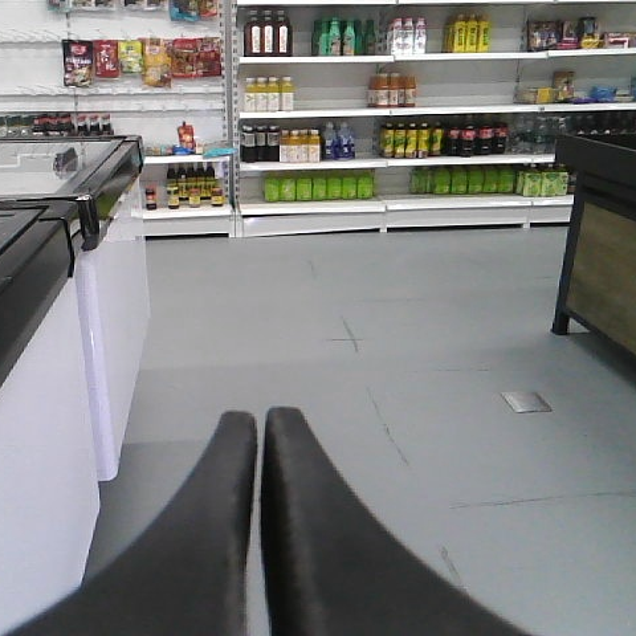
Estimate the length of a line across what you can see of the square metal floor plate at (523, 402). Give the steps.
True size ≈ 12.6 cm
Edge pixels: (505, 402), (546, 402)
Size in the image = 546 − 505 = 41 px
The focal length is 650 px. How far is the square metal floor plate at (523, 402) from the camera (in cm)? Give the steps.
Distance = focal length × true size / size in the image = 650 × 12.6 / 41 = 199.8 cm
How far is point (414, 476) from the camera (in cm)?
172.6
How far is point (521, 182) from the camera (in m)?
4.104
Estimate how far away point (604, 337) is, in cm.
222.5
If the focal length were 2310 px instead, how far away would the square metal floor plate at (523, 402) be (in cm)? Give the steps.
Distance = focal length × true size / size in the image = 2310 × 12.6 / 41 = 709.9 cm
